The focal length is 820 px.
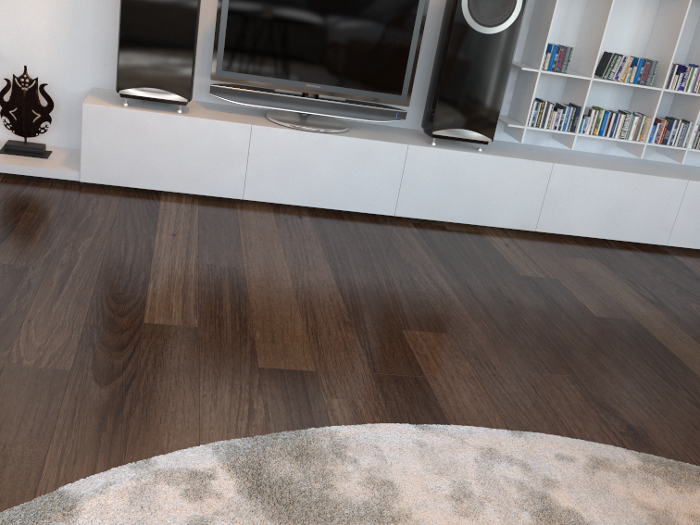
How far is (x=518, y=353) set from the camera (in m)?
2.42

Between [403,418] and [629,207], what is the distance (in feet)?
6.95

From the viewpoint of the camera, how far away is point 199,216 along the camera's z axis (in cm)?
312

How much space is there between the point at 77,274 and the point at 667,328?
195 centimetres

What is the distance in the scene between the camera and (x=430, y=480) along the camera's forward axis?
1.71 meters

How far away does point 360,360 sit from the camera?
2.20 m

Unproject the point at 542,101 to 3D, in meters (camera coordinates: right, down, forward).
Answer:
(0.82, -0.69, 3.58)

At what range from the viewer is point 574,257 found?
11.2 ft

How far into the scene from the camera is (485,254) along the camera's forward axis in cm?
327

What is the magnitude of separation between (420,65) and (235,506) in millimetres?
2544

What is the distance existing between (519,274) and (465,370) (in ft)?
3.10

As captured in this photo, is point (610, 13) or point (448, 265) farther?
point (610, 13)

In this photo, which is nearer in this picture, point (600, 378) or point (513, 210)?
point (600, 378)

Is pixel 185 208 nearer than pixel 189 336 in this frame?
No

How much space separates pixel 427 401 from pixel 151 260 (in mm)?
1073

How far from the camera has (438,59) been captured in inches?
133

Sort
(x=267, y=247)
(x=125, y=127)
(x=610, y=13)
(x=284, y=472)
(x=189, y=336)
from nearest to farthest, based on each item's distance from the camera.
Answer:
1. (x=284, y=472)
2. (x=189, y=336)
3. (x=267, y=247)
4. (x=125, y=127)
5. (x=610, y=13)

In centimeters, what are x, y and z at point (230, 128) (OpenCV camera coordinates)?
(-47, -52, 323)

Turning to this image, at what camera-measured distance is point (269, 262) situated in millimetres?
2788

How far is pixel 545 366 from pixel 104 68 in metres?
2.19

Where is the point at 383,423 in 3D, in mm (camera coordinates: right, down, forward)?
(79, 377, 1899)

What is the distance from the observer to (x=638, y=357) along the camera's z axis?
2.54m

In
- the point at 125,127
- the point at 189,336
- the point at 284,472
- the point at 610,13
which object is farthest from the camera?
the point at 610,13
